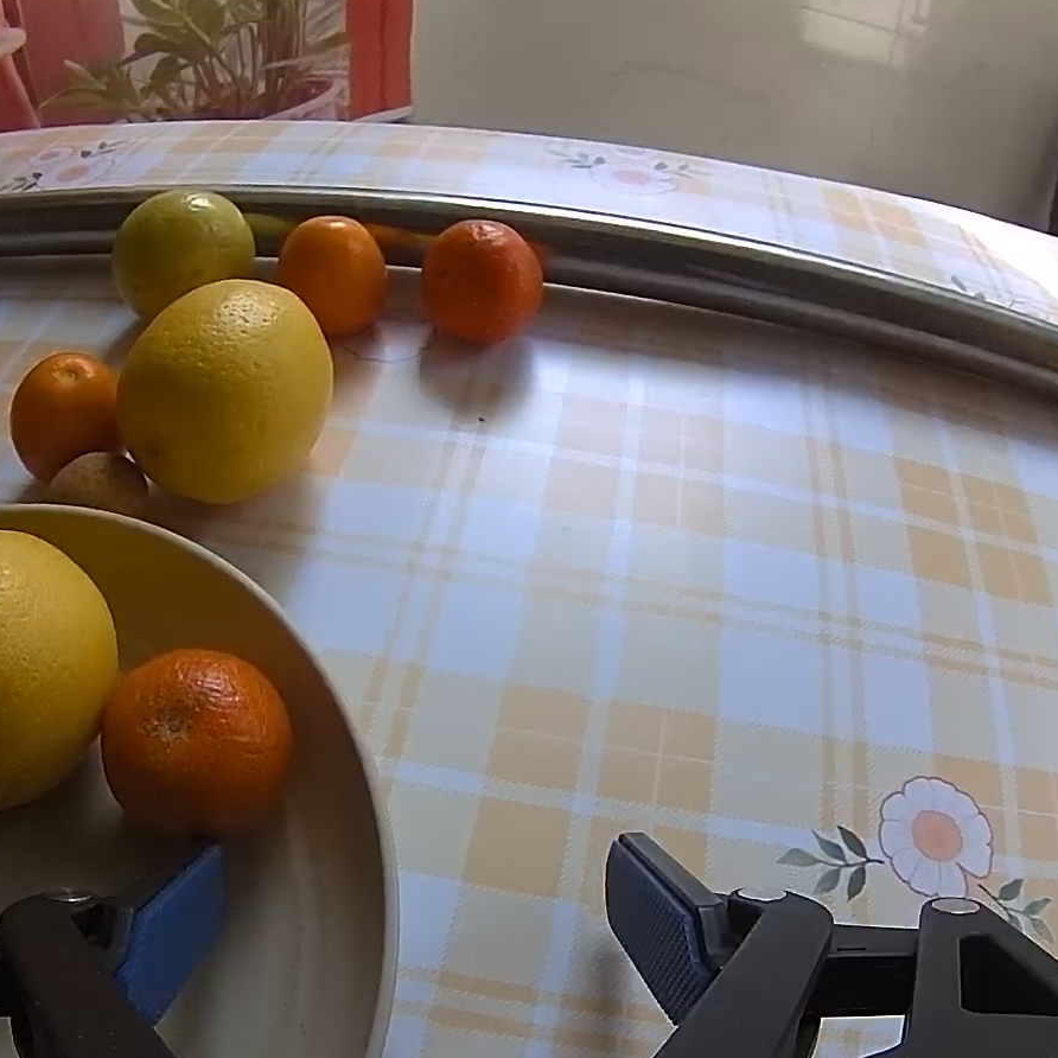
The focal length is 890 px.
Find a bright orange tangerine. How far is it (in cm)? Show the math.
Location: (198, 740)
Endpoints: (100, 735), (291, 749)
Size in pixels = √((291 − 100)² + (749 − 735)²) = 192 px
Real size ≈ 3.7 cm
Depth = focal length × real size ÷ size in pixels = 890 × 3.7 ÷ 192 = 17.2 cm
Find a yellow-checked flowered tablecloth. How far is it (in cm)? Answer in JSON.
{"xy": [815, 574], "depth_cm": 21.9}
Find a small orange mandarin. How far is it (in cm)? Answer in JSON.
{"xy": [64, 414], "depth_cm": 21.8}
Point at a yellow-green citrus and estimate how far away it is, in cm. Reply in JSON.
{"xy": [183, 254], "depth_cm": 25.8}
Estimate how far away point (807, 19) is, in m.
0.97
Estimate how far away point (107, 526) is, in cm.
19.9
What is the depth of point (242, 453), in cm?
21.0
